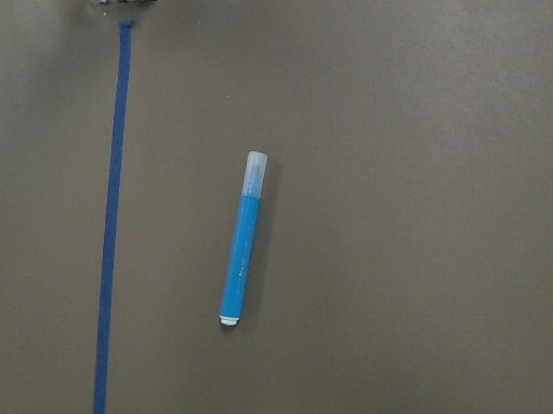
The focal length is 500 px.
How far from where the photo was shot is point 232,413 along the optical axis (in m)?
0.374

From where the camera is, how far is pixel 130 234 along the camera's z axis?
1.355 ft

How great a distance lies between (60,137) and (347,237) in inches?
10.36

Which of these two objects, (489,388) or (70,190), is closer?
(489,388)

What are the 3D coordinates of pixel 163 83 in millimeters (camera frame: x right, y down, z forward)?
(-96, -106, 430)

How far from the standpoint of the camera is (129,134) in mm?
428

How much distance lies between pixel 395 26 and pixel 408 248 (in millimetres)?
180

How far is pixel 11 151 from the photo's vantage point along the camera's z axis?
448 millimetres

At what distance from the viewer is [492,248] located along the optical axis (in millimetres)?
356

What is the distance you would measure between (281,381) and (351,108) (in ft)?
0.708

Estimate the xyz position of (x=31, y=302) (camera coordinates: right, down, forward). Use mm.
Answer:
(-200, 78, 420)

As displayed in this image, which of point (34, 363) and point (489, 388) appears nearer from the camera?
point (489, 388)

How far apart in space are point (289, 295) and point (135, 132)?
19.0 cm

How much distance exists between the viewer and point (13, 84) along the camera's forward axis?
45.9 centimetres

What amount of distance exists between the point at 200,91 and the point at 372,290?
0.708 ft

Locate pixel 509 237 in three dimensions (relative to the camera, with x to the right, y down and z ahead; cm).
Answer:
(16.9, 2.2, 35.5)

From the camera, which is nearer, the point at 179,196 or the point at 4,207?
the point at 179,196

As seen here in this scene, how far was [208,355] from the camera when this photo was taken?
385 mm

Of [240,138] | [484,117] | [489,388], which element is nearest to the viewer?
[489,388]

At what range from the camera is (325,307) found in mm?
373

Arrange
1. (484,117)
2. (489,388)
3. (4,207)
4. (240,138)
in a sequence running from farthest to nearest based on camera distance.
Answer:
1. (4,207)
2. (240,138)
3. (484,117)
4. (489,388)

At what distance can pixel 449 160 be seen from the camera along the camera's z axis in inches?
14.67

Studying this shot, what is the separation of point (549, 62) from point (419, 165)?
0.417 ft
